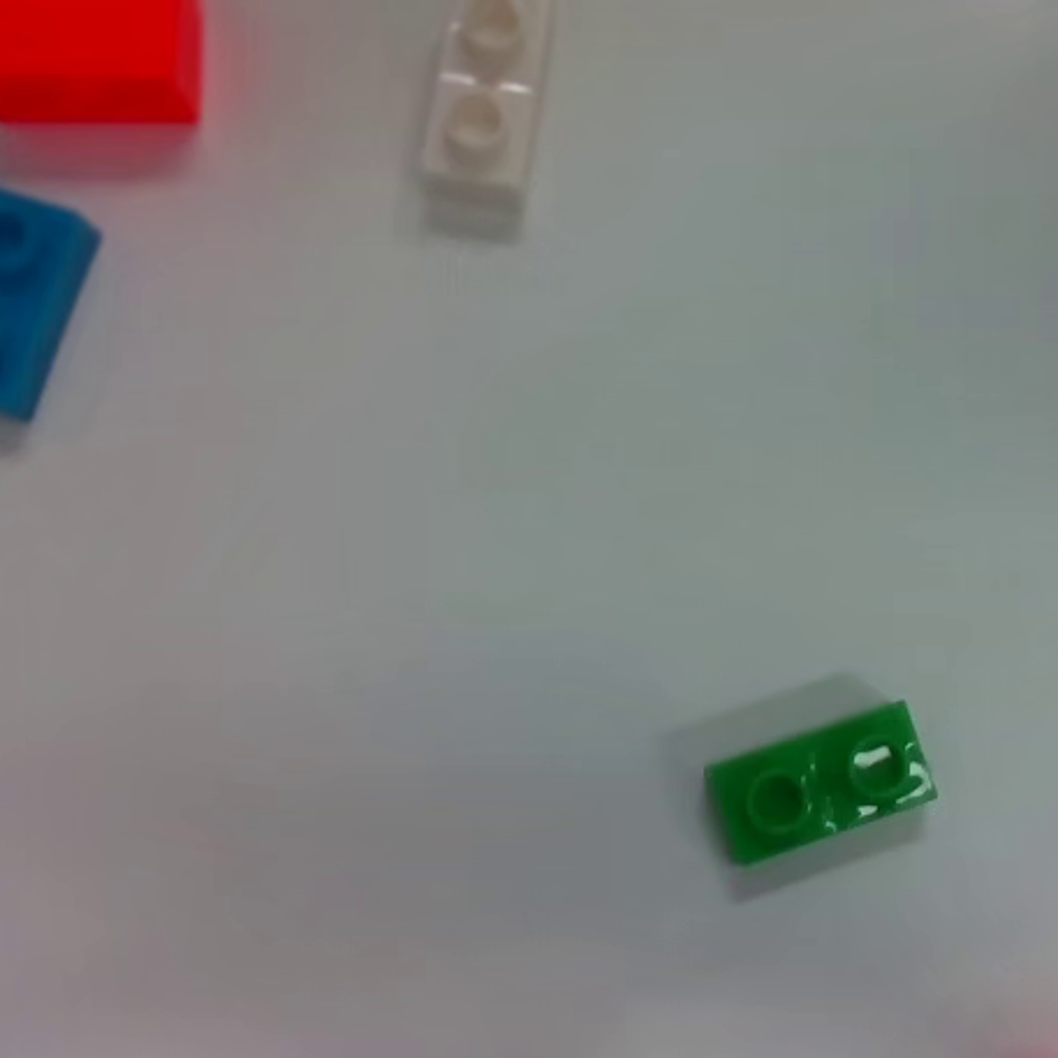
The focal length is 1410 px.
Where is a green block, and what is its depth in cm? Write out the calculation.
Position in the image: (818, 790)
Edge pixels: (713, 821), (920, 748)
Size in pixels = sqrt((920 - 713)**2 + (821 - 748)**2) = 219 px
Real size ~ 3.3 cm
Distance = focal length * real size / size in pixels = 1410 * 3.3 / 219 = 21.2 cm
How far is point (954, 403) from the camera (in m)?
0.229
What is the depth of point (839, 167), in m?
0.233
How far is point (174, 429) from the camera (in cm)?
22.0
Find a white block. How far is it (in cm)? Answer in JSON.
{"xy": [485, 98], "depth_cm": 22.0}
